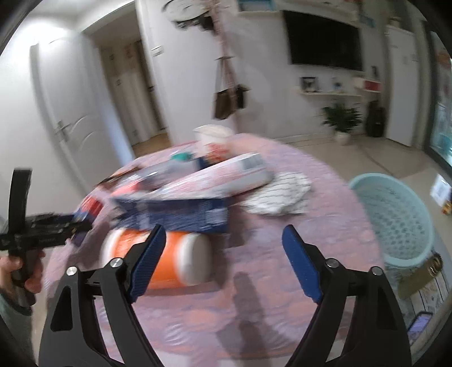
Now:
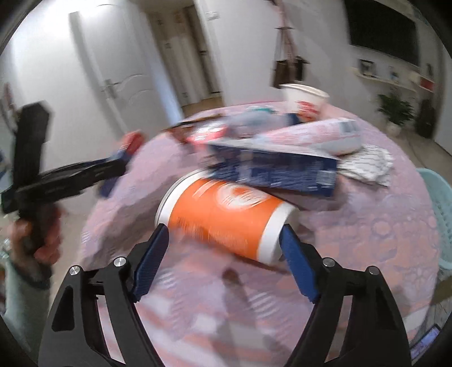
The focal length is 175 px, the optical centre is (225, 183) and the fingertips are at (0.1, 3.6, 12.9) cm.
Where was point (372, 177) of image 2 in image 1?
[275, 210]
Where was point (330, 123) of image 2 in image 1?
[231, 163]
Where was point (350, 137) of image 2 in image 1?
[254, 172]
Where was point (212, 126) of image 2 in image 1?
[130, 179]
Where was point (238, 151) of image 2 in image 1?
[134, 203]
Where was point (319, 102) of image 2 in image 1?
[225, 142]
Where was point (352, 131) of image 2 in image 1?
[256, 165]
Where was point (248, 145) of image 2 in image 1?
[146, 197]
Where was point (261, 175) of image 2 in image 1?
[157, 221]
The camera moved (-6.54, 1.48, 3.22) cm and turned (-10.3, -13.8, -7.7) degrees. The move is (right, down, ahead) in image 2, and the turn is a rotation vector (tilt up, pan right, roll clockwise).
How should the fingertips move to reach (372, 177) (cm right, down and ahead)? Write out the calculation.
Same point in image 1: (275, 210)
Lens distortion: too large to triangulate
Depth ≈ 16.0 cm
Right of the camera ≈ 18.4 cm
Down from the camera ≈ -0.8 cm
Offset = (right, down, depth) - fingertips = (18.4, -0.8, 16.0) - (0.1, 3.6, 12.9) = (18.3, -4.4, 3.1) cm
Would the fingertips close on that exact spot? no
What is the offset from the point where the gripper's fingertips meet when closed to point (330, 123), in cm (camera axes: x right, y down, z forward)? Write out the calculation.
Same point in image 1: (231, 163)
Lens distortion: too large to triangulate
Depth ≈ 18.5 cm
Right of the camera ≈ 13.5 cm
Down from the camera ≈ -7.7 cm
Offset = (right, down, depth) - fingertips = (13.5, -7.7, 18.5) - (0.1, 3.6, 12.9) = (13.4, -11.3, 5.6) cm
Would the fingertips close on that exact spot? no
